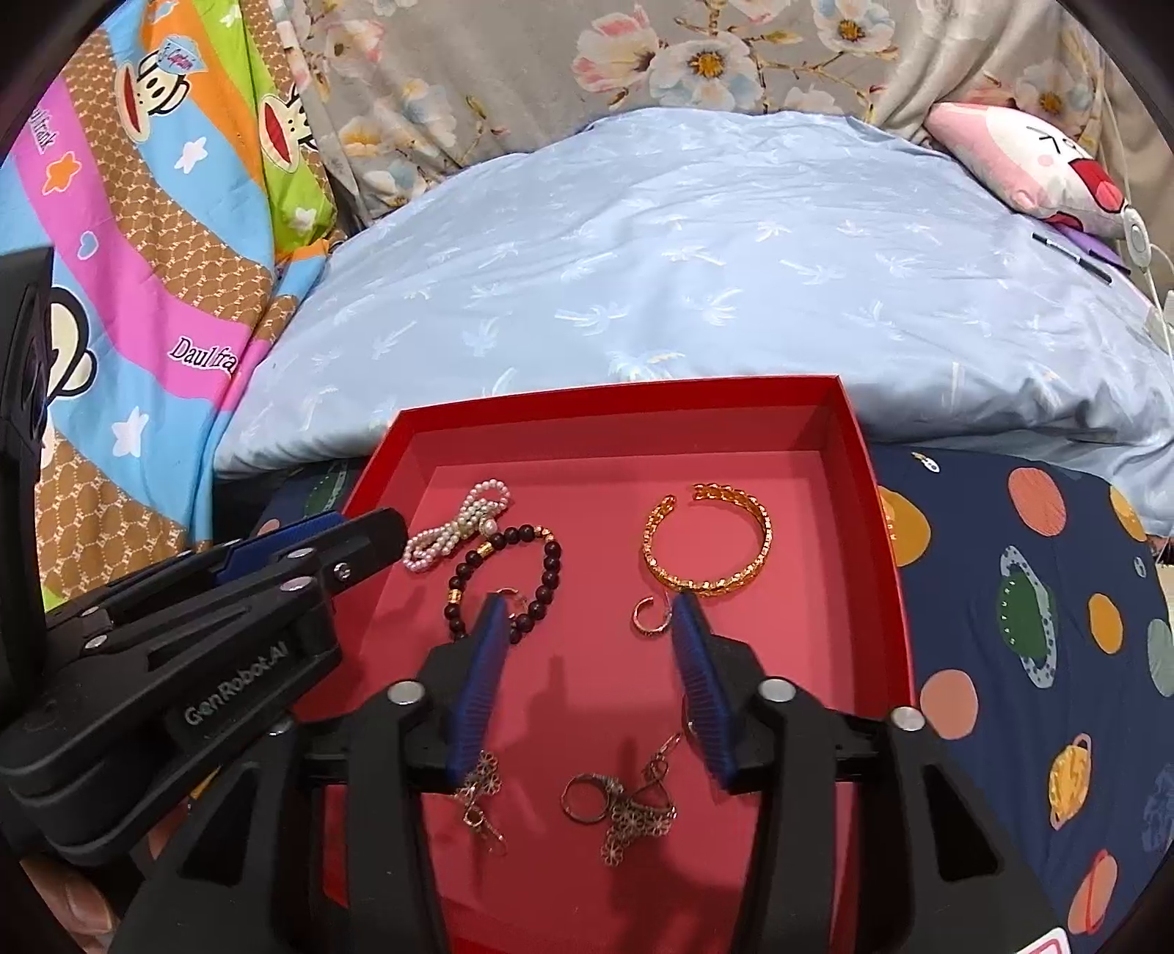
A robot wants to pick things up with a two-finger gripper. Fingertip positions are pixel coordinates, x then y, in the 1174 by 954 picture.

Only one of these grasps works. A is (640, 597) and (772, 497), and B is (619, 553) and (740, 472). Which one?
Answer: A

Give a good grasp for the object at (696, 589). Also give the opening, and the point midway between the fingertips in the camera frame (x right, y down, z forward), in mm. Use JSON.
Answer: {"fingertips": [[620, 544], [792, 536]], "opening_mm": 80, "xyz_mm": [53, 21, 201]}

